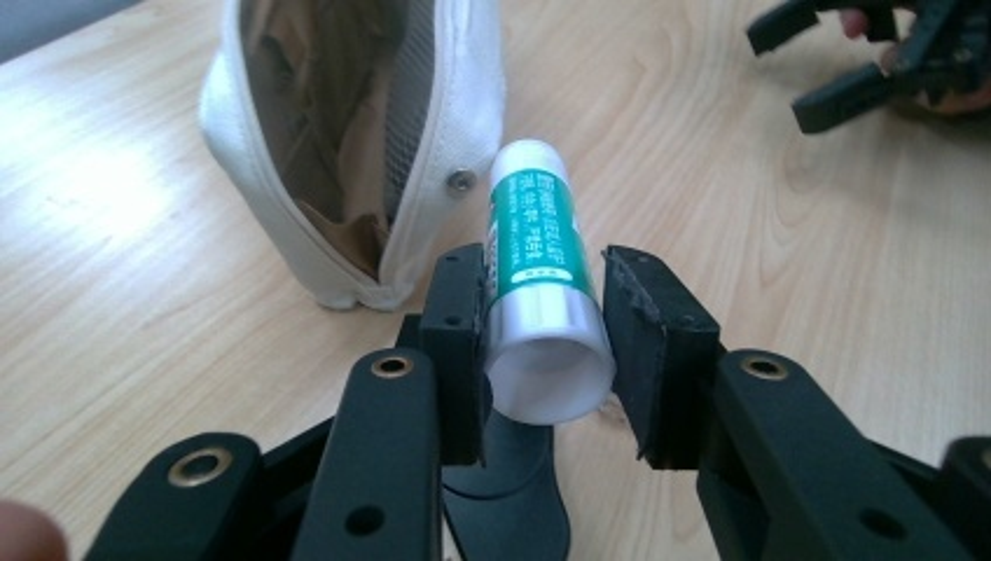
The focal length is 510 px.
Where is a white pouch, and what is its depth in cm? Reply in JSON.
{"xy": [351, 101], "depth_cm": 28.5}
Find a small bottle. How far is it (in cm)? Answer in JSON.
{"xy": [541, 288], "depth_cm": 9.7}
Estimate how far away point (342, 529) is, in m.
0.048
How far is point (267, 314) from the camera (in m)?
0.223
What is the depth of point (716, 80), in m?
0.347
